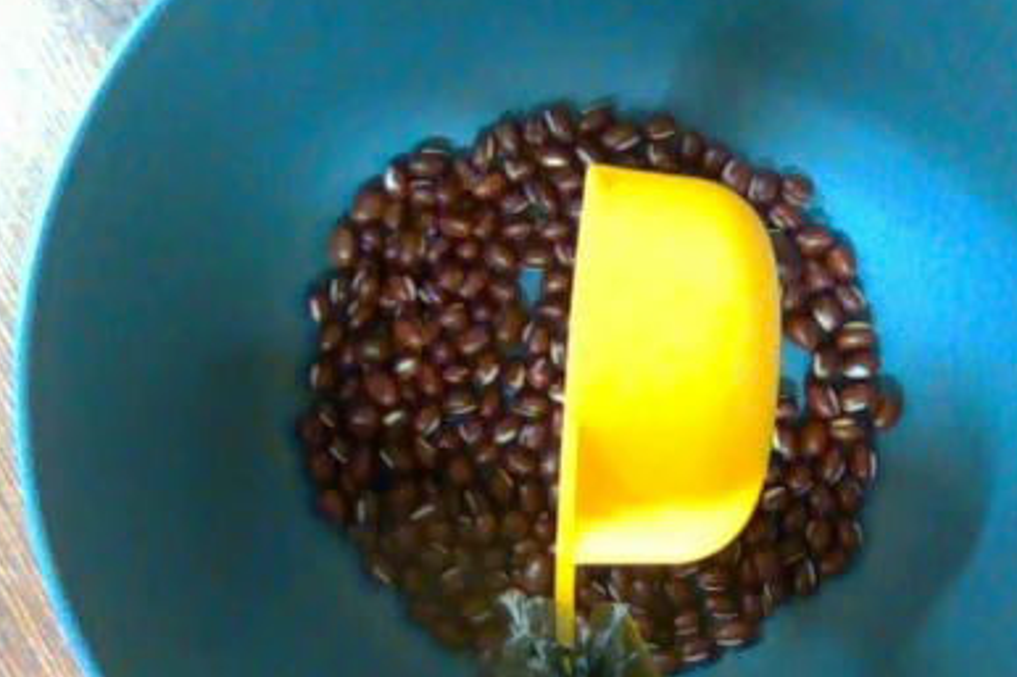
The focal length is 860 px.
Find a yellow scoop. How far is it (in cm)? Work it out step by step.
Pixel: (675, 343)
Endpoints: (660, 562), (685, 179)
Size in the image = √((685 − 660)² + (562 − 179)²) = 384 px
True size ≈ 5.3 cm
Depth = focal length × true size / size in the image = 860 × 5.3 / 384 = 11.9 cm
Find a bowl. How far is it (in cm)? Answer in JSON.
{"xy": [815, 1], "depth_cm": 14.8}
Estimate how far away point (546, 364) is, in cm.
17.8
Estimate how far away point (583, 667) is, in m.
0.080
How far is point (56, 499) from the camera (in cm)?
12.6
